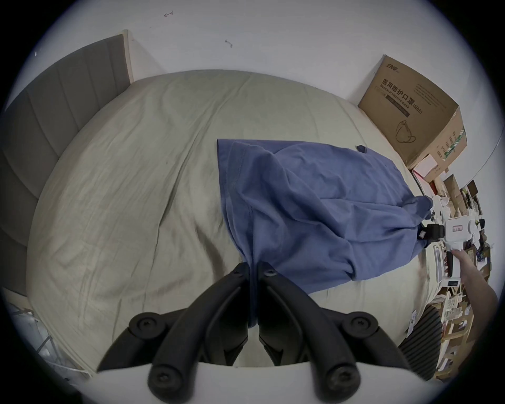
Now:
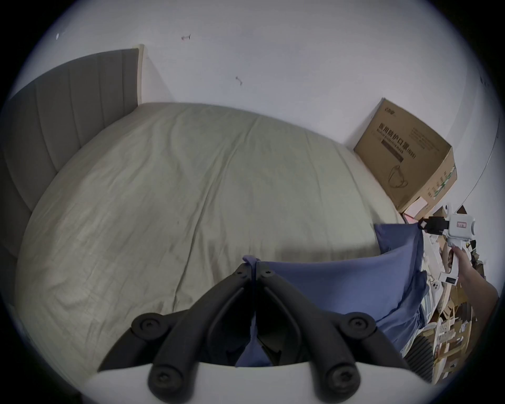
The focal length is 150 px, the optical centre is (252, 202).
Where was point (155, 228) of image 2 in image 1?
[145, 171]
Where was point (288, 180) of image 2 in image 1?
[281, 121]
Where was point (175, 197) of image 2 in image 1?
[165, 143]
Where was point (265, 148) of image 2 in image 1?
[258, 98]
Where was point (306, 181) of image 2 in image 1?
[301, 124]
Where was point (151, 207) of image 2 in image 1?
[143, 155]
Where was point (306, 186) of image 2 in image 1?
[301, 128]
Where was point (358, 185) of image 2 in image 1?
[361, 134]
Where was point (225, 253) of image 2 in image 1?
[211, 184]
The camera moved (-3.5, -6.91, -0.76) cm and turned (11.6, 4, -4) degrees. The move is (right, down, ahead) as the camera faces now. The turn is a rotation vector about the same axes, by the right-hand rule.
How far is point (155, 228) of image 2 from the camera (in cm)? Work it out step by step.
Match in image 1: (145, 171)
Lens distortion: too large to triangulate
Depth by eye ≈ 21.7 cm
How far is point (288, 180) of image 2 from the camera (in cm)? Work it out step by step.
Match in image 1: (281, 121)
Lens distortion: too large to triangulate
Depth by eye ≈ 39.6 cm
